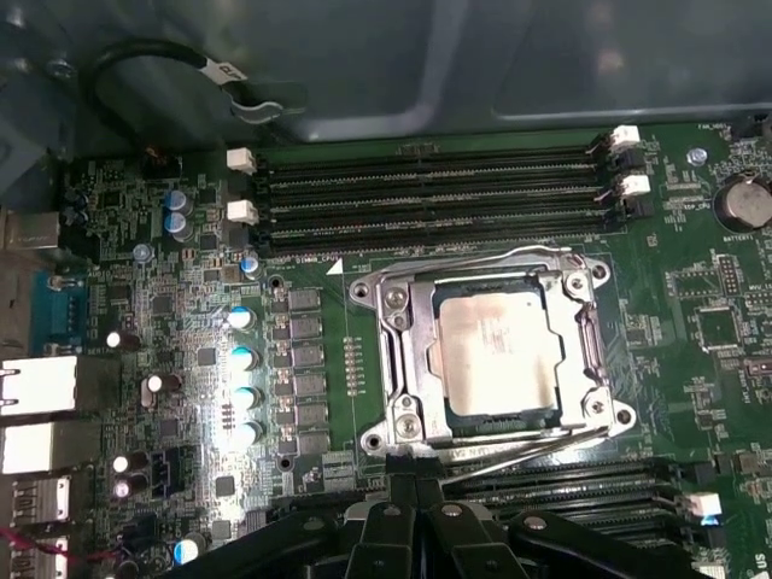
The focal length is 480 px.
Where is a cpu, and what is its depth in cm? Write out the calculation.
Position in the image: (501, 355)
Edges: (491, 293), (505, 413)
Span in the image = √((505 − 491)² + (413 − 293)²) = 121 px
Actual span ≈ 4.4 cm
Depth = focal length × actual span ÷ span in the image = 480 × 4.4 ÷ 121 = 17.5 cm
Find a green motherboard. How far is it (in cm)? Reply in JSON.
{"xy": [314, 240], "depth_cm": 18.4}
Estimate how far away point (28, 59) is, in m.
0.131
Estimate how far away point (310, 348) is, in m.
0.173
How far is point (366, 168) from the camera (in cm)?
19.1
